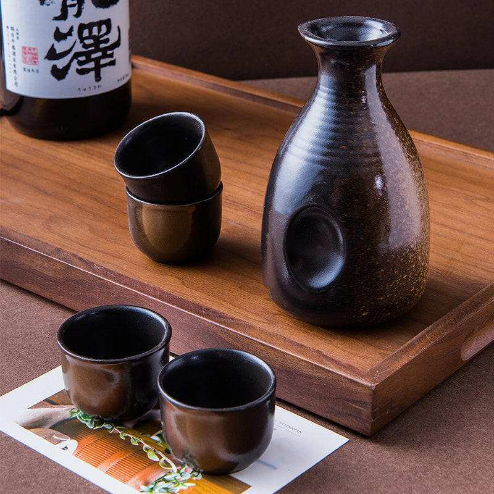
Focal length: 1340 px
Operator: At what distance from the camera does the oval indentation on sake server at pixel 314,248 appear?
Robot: Roughly 66.6 cm.
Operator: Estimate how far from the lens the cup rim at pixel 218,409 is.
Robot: Roughly 57.6 cm.
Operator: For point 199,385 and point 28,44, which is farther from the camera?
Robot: Point 28,44.
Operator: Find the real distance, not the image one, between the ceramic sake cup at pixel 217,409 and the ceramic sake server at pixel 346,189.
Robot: Roughly 13.1 cm.
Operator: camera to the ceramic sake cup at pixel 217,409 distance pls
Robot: Roughly 58.3 cm.
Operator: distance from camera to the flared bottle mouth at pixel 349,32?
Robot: Roughly 66.0 cm.
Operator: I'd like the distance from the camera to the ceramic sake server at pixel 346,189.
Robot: Roughly 64.5 cm.
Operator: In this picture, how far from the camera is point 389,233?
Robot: Roughly 65.5 cm.
